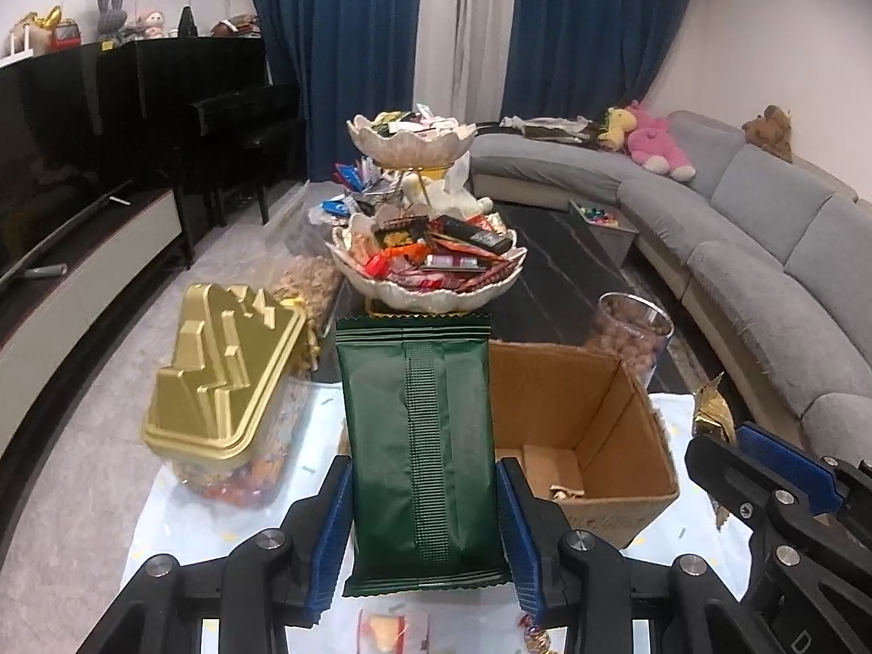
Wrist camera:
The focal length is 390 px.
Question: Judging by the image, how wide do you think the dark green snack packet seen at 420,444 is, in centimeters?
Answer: My estimate is 4.5 centimeters.

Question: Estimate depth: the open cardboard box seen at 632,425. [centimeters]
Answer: 29.8 centimeters or so.

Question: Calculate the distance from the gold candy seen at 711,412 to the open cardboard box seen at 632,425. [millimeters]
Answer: My estimate is 204 millimeters.

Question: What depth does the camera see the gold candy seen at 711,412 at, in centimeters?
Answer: Looks like 11.1 centimeters.

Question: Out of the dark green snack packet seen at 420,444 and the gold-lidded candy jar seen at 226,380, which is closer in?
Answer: The dark green snack packet is nearer the lens.

